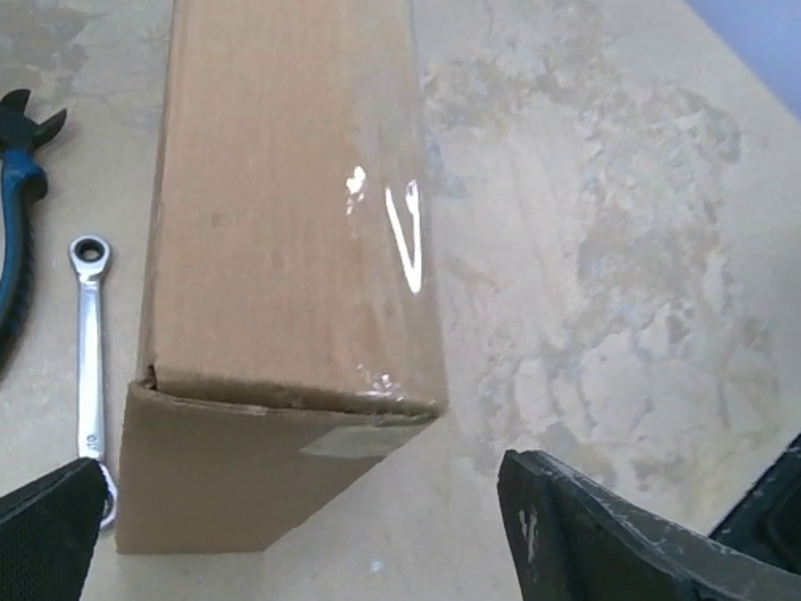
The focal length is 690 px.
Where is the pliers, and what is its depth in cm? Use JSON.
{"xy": [8, 134], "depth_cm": 32.0}
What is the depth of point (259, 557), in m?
0.292
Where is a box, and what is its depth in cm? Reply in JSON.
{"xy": [290, 385], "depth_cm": 13.2}
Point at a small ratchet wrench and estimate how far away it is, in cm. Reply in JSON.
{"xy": [88, 250], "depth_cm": 32.8}
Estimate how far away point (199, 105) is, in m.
0.150
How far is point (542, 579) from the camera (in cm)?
13.5
